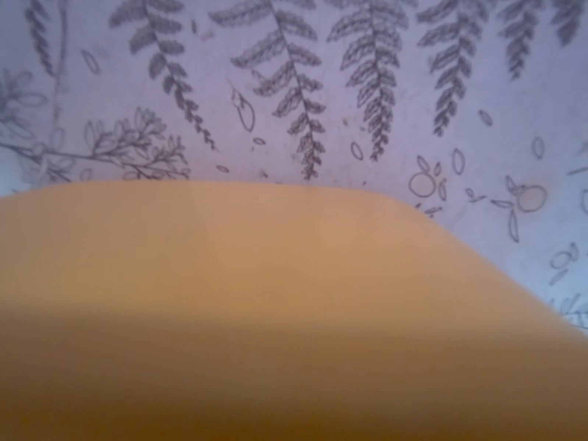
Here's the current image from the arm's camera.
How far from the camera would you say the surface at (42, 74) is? Approximately 3.2 in.
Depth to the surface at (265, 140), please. 3.3 in.
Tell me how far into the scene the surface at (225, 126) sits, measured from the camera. Somewhere near 3.3 in.
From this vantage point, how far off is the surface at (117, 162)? The camera is 3.6 in from the surface at (117, 162).
